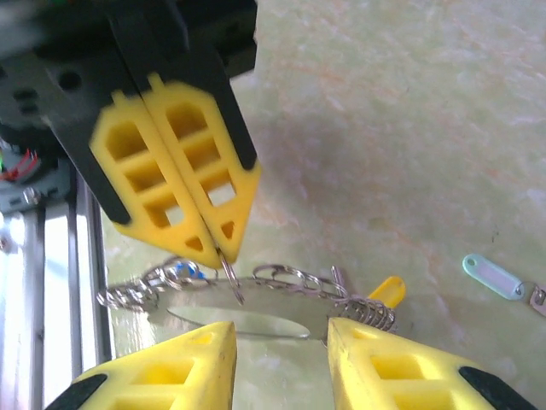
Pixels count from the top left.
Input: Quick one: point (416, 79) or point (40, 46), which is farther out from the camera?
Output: point (416, 79)
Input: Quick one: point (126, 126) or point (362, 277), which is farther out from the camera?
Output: point (362, 277)
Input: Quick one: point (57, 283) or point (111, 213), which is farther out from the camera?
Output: point (57, 283)
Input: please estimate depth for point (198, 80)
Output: approx. 99 millimeters
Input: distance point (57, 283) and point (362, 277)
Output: approx. 263 millimeters
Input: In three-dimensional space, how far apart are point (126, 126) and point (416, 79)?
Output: approx. 386 millimeters
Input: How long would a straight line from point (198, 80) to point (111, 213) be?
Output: approx. 49 millimeters
